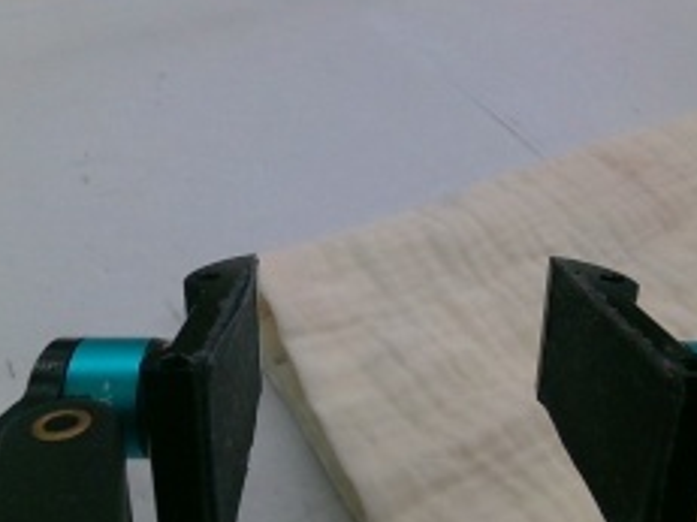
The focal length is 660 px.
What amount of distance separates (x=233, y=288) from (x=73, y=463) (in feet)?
0.116

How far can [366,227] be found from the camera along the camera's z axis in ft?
0.676

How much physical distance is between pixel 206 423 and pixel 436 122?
7.85 inches

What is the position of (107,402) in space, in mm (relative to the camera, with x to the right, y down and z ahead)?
(-27, 16, 74)

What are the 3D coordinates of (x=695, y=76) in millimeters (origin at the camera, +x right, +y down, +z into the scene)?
(157, -83, 299)

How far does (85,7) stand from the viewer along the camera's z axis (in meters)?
0.279

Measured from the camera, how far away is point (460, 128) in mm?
252

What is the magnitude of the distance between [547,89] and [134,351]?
0.792 feet

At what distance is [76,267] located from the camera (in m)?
0.186

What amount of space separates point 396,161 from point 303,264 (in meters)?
0.064

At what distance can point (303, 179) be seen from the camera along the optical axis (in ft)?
0.728

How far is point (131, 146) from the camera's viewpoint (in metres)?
0.223

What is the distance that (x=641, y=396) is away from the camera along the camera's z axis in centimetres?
7.7

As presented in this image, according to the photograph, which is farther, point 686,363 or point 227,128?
point 227,128

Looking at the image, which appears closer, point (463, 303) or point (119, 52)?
point (463, 303)

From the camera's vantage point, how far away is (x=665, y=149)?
0.800 feet

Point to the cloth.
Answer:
(635, 218)

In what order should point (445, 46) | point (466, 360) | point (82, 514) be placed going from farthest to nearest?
point (445, 46) > point (466, 360) > point (82, 514)
